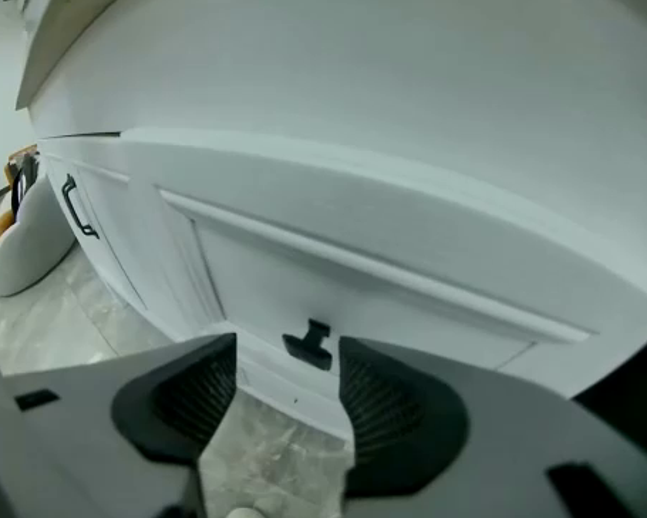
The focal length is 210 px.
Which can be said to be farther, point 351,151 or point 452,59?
point 351,151

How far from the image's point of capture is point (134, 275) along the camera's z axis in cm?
26.4

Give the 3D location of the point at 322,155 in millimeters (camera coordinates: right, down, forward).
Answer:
(0, -31, 62)

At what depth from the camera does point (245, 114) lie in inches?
2.51

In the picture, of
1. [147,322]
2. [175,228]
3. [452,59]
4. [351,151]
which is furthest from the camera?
[147,322]

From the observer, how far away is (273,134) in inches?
2.62

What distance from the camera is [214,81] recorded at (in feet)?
0.188

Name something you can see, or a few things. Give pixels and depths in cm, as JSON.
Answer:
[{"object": "small black handle", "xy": [310, 345], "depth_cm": 12.4}]

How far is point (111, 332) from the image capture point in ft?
1.828

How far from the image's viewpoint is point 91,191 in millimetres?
163

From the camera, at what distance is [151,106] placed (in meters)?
0.071

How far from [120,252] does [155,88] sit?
0.924 feet

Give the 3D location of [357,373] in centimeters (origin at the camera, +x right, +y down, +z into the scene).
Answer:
(1.5, 4.7, 8.5)

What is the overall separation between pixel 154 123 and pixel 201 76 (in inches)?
1.82

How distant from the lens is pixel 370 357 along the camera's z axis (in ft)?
0.261

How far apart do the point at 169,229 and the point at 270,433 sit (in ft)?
1.676

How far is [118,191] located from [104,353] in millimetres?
793
